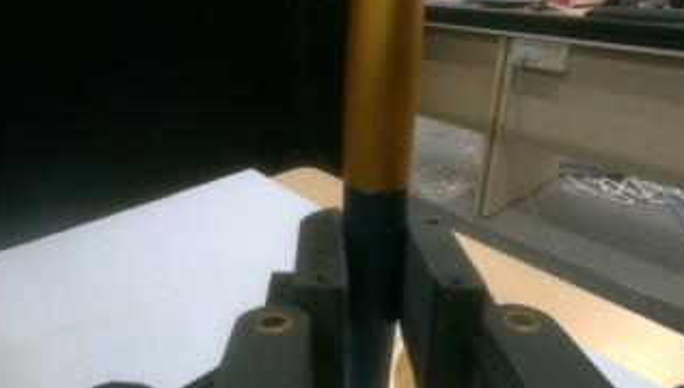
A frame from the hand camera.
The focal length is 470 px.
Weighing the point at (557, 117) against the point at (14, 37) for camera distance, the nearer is the point at (14, 37).
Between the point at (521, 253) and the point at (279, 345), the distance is 1658 mm.
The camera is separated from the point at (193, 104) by 1064 mm.
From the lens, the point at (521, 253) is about 1593 mm away.
